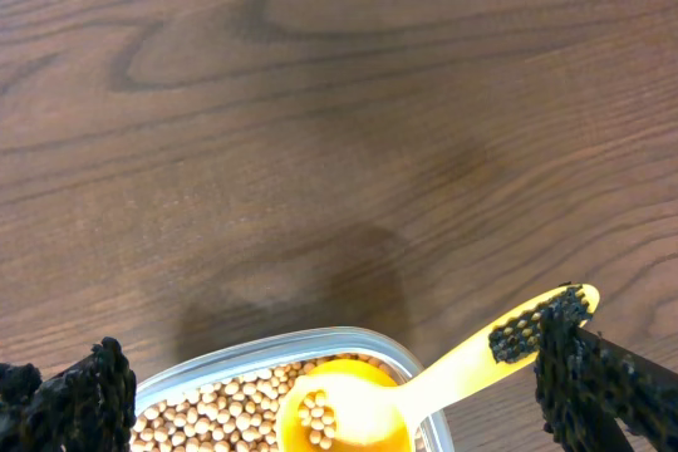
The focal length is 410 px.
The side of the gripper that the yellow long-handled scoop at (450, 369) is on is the right.
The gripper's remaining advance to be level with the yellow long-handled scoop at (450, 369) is 58 mm.
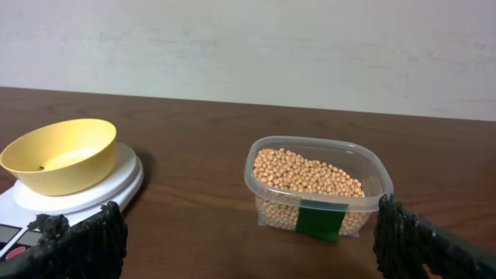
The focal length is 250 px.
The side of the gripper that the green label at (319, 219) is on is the right.
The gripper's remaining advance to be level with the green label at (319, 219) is 132 mm.
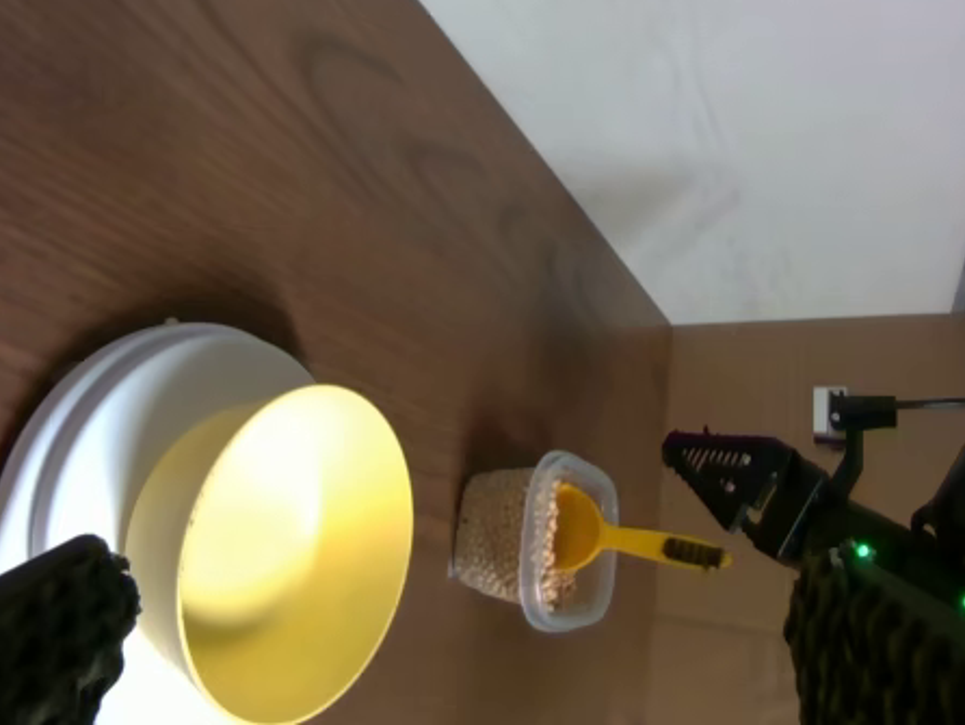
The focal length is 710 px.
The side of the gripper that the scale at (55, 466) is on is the left.
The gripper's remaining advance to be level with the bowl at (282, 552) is 159 mm.
